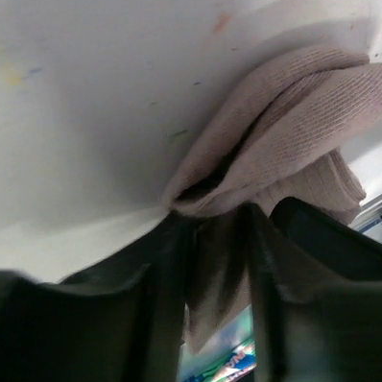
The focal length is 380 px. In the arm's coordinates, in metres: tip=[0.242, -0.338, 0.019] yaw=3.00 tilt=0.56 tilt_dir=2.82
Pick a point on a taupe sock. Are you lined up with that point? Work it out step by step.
Taupe sock: pixel (303, 124)
Where the gripper would land: (219, 209)
Gap right in the image ≈ 0.023 m
Gap up in the image ≈ 0.050 m
Image right, in the arm's axes = (cos(yaw), sin(yaw)) = (cos(3.00), sin(3.00)) = (-0.990, 0.141)
Image up, in the arm's axes = (-sin(yaw), cos(yaw)) = (-0.141, -0.990)
Move = gap right × image right + gap up × image up = 0.023 × (-0.990, 0.141) + 0.050 × (-0.141, -0.990) = (-0.030, -0.046) m
Target = tip + move = (0.242, -0.338) + (-0.030, -0.046) = (0.212, -0.384) m
Length of the move = √((-0.030)² + (-0.046)²) = 0.055 m
Lined up (within 0.02 m)? 0.055 ≥ 0.02, so no
